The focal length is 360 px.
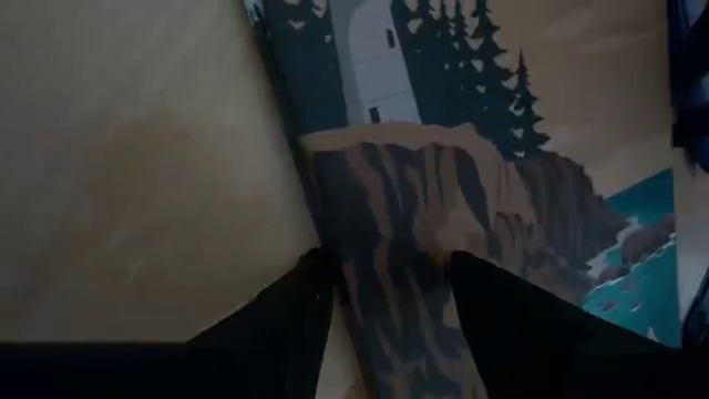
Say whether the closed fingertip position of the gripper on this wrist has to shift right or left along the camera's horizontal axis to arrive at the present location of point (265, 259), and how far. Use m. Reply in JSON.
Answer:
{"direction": "left", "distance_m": 0.034}

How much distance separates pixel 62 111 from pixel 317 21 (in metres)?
0.060

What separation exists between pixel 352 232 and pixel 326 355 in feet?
0.125

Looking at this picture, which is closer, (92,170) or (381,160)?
(92,170)

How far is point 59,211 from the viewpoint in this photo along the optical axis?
0.241 ft

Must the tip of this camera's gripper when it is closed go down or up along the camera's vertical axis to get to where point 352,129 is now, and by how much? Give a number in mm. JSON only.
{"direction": "up", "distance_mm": 39}

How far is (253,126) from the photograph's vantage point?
90 mm

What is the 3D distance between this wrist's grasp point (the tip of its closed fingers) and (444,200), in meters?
0.026

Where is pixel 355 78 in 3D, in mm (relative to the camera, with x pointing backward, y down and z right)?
(-97, -34, -1)

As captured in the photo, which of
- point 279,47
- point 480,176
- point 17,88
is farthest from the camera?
point 480,176

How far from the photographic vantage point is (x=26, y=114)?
0.228 feet

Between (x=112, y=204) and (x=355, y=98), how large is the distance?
0.208 feet

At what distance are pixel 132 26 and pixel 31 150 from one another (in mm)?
33

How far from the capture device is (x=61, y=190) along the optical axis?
7.3 cm

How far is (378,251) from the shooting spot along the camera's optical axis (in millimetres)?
105

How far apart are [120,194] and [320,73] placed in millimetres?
55

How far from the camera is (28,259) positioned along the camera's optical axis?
2.83 inches

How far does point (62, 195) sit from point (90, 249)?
0.013 m

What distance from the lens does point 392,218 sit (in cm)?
10.5

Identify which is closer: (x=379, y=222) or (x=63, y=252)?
(x=63, y=252)

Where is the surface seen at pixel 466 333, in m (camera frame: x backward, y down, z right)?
(-0.094, 0.034, 0.029)

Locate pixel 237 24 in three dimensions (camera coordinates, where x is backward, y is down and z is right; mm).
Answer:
(-86, -43, -29)

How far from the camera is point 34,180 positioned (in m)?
0.071

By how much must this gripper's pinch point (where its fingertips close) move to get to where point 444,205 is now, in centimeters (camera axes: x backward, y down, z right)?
(-0.1, -1.8, 1.7)

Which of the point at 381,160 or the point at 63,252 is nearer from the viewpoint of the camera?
the point at 63,252

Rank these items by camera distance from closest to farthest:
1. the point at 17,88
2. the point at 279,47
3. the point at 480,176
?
the point at 17,88
the point at 279,47
the point at 480,176

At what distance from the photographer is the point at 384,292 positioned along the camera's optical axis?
0.108 metres
